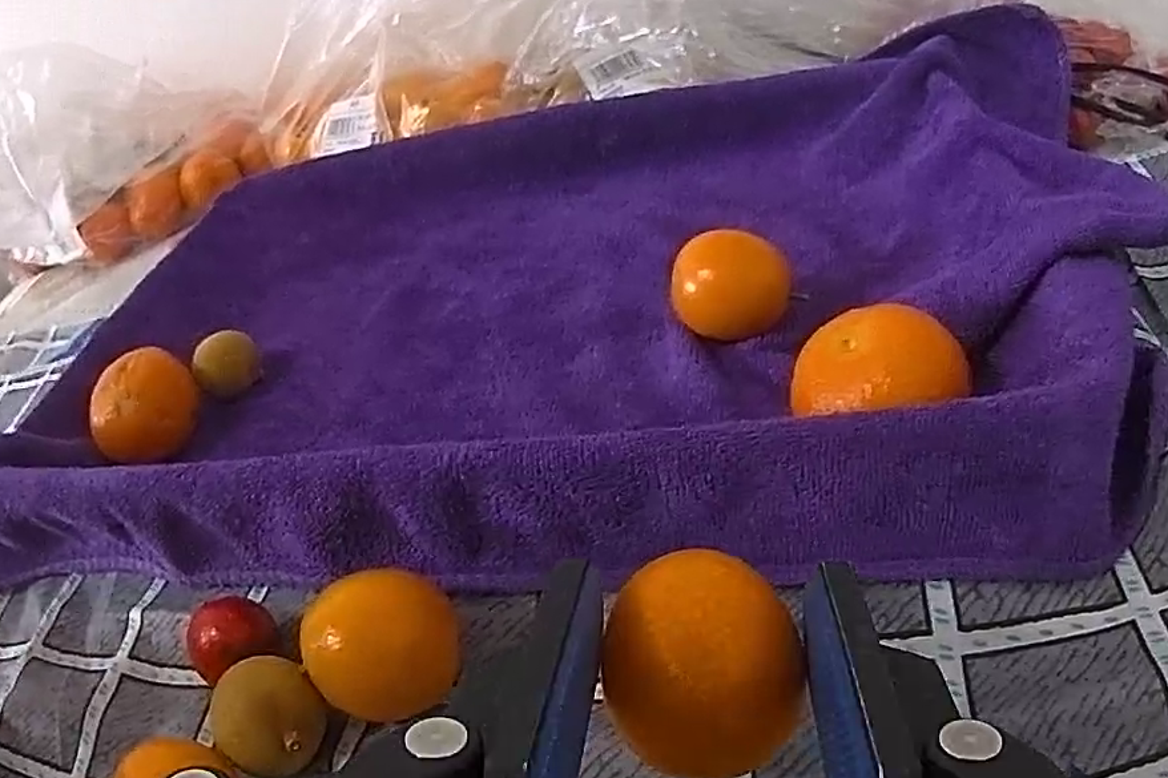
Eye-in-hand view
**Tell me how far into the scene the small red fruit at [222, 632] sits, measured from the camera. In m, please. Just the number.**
0.158

